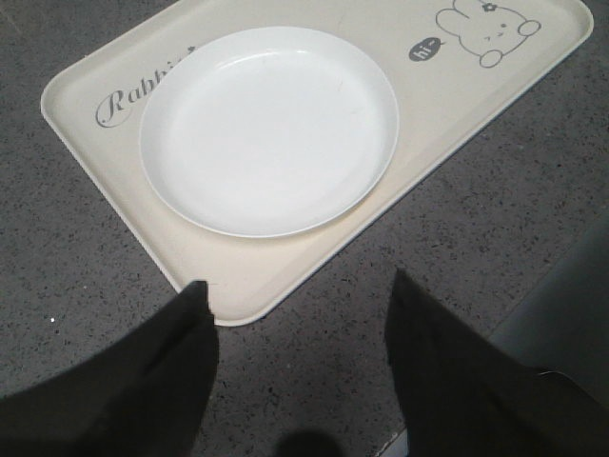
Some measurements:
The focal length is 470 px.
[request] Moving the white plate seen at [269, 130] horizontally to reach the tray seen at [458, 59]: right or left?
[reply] Right.
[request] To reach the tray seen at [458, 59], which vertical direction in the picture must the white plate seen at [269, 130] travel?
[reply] Up.
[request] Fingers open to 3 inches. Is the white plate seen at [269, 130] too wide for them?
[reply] Yes.
